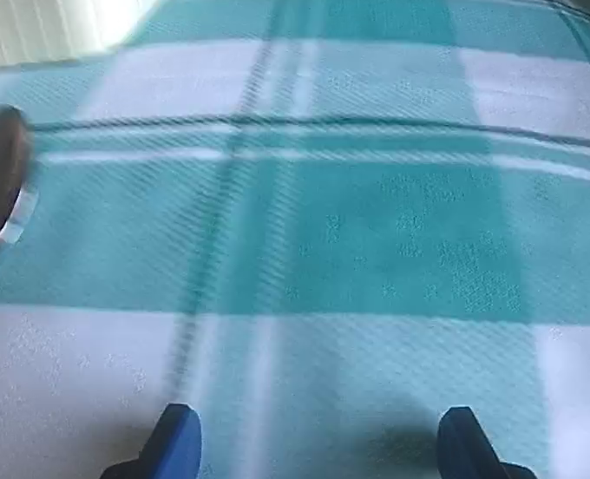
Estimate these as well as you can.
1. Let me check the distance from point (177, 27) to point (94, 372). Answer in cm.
I get 21.7 centimetres.
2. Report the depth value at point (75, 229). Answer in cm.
Point (75, 229) sits about 17.5 centimetres away.
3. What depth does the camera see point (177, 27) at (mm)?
285 millimetres.
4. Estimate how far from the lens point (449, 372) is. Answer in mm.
About 133 millimetres from the camera.
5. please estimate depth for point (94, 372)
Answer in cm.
Depth: 13.7 centimetres.
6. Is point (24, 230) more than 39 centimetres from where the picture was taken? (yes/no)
No.
